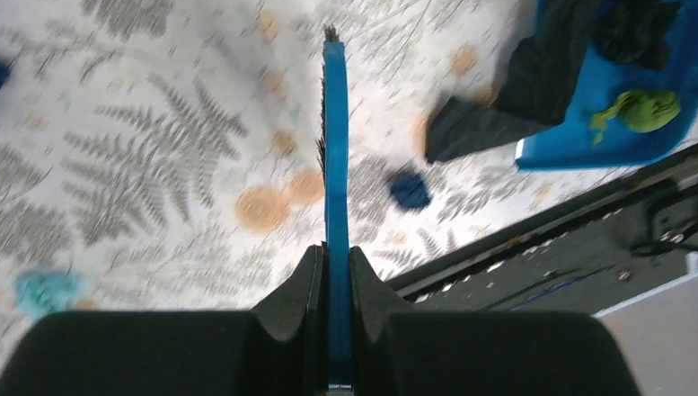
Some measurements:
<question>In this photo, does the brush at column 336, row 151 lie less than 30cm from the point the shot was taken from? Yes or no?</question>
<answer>Yes.</answer>
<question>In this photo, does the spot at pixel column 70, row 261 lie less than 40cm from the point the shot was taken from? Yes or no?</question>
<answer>Yes.</answer>
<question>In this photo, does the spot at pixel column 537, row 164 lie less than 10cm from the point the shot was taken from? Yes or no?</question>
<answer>No.</answer>
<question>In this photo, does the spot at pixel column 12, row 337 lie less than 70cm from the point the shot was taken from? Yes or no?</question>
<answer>Yes.</answer>
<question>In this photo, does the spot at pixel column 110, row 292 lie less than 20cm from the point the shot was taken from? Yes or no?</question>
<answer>No.</answer>
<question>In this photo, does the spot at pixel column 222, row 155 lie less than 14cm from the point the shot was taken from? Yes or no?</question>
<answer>No.</answer>
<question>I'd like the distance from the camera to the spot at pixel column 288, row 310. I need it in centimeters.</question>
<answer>8.1</answer>
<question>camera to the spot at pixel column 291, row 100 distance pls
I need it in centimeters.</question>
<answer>26.5</answer>
